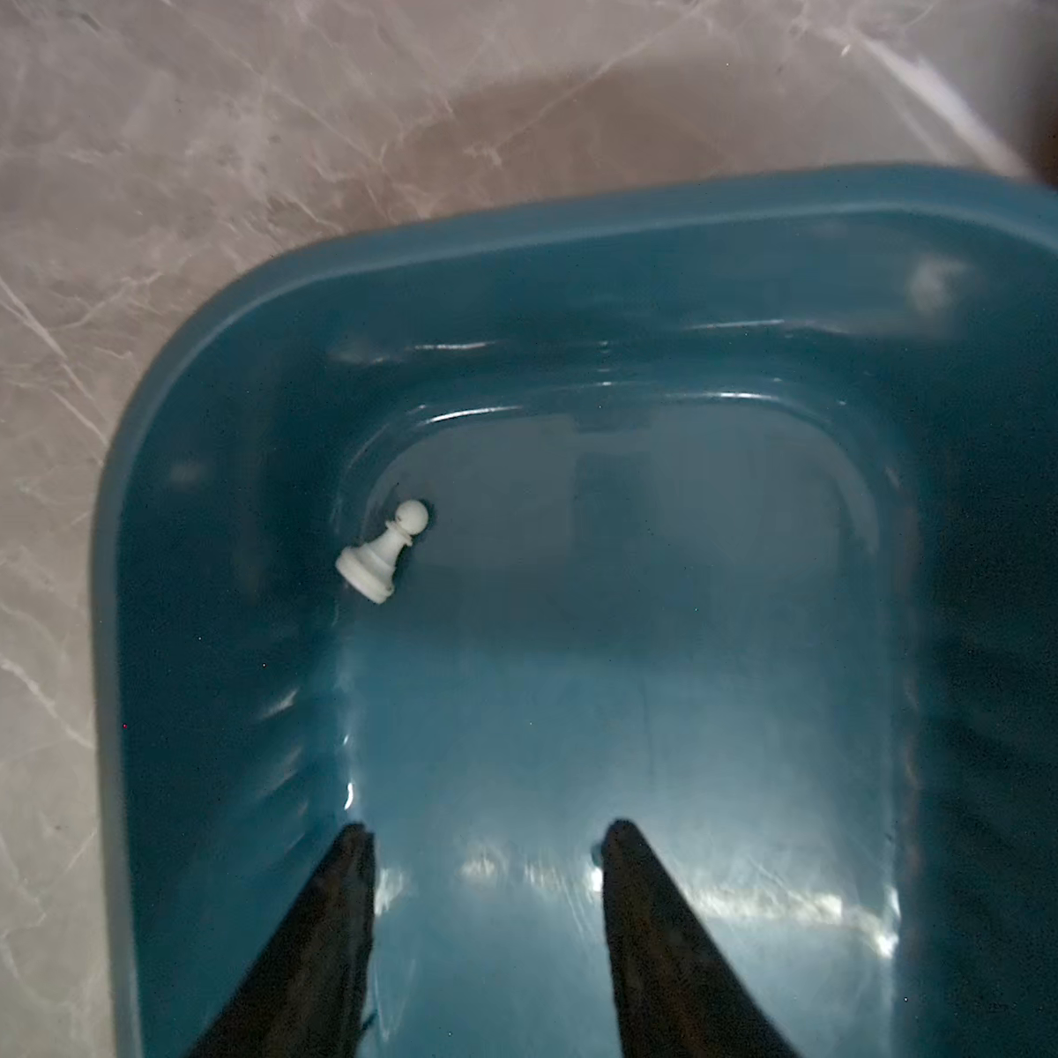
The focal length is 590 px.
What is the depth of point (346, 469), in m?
0.15
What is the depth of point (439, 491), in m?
0.15
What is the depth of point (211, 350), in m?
0.09
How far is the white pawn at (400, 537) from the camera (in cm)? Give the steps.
Real span ~ 2.5 cm
Endpoints: (353, 586), (427, 511)
Apparent span = sqrt((427 - 353)**2 + (586 - 511)**2) = 105 px
Distance from the camera = focal length * real span / apparent span = 590 * 2.5 / 105 = 14.0 cm
